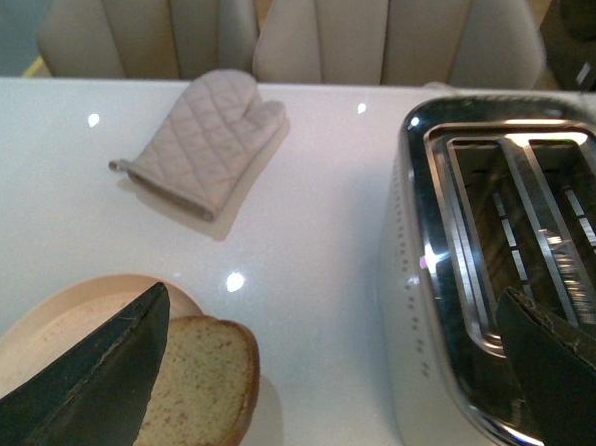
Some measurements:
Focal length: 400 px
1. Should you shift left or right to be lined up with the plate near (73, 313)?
left
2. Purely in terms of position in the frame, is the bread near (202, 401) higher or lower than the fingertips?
lower
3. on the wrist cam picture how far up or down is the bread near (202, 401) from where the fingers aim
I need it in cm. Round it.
21 centimetres down
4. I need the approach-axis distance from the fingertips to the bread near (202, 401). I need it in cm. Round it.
11 centimetres
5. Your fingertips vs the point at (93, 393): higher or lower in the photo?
higher
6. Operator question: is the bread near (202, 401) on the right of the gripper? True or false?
false
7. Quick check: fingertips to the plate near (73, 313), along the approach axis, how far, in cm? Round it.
21 centimetres
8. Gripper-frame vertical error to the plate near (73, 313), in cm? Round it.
21 centimetres down
